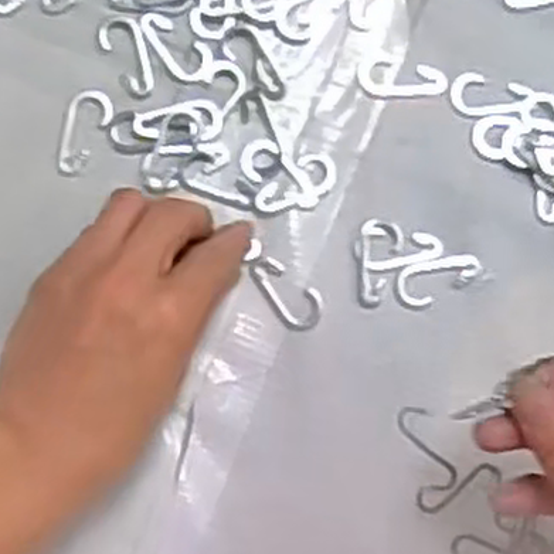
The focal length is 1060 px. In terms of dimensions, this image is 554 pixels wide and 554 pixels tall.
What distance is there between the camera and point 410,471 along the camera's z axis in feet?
1.457

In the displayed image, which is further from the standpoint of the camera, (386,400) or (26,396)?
(386,400)

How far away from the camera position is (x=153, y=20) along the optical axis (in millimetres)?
458

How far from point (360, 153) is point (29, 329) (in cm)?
16.1

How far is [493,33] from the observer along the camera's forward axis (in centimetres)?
46.4

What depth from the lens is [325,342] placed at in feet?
1.467

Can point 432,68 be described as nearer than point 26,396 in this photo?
No

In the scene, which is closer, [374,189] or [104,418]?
[104,418]

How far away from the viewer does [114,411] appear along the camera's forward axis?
37.7 centimetres

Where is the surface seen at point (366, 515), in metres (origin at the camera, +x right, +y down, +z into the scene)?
(0.037, 0.098, 0.439)

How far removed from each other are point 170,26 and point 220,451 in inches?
7.16

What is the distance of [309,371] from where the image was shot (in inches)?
17.53

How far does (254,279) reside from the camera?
44.8 centimetres

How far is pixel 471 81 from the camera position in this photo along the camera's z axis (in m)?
0.463

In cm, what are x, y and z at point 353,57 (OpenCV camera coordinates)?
(3.3, -9.4, 45.7)

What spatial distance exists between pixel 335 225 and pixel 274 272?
3.3 centimetres

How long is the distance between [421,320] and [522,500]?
0.115 metres

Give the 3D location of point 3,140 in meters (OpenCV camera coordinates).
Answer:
(-0.116, -0.057, 0.449)

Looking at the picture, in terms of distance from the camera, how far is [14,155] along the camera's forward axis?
1.474 ft

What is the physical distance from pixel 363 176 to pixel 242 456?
0.129 meters

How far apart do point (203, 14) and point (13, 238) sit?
12.5 cm
